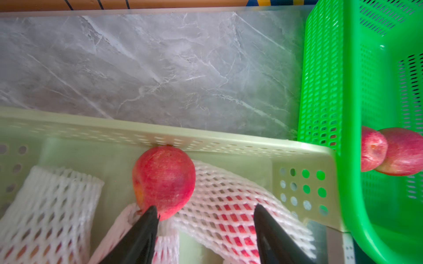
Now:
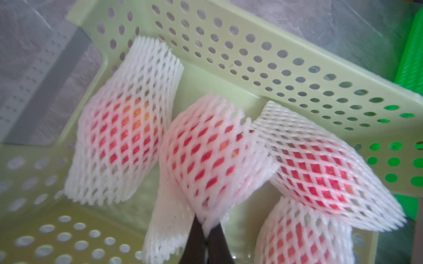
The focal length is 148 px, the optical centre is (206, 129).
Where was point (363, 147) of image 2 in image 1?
[286, 171]
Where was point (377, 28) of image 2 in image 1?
[279, 42]
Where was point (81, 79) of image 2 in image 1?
out of view
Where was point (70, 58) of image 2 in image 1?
out of view
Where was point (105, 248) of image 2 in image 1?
out of view
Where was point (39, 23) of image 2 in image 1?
out of view
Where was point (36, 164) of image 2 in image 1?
out of view
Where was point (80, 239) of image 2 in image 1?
out of view
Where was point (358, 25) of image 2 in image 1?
[263, 43]
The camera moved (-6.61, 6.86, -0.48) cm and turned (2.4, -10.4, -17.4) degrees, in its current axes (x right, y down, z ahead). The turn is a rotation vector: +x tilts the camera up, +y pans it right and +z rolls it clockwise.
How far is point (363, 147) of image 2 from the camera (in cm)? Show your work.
In image 1: (286, 171)
Lens distortion: small
With the camera's turn undone = (286, 171) rotated by (-2.4, 10.4, 17.4) degrees = (306, 213)
Disparity in y = 213 - 147 = 66 px
Pixels from centre = 213 - 129 = 84 px
Depth = (focal length · move down - pixels from centre · move ahead) / disparity = (148 · 6.86 - 84 · (-0.48)) / 66 = (1015.28 - (-40.32)) / 66 = 1055.6 / 66 = 16.0 cm
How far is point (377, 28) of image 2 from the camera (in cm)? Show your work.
In image 1: (279, 42)
Lens distortion: small, but non-square pixels can throw off triangulation
Depth ≈ 23.0 cm
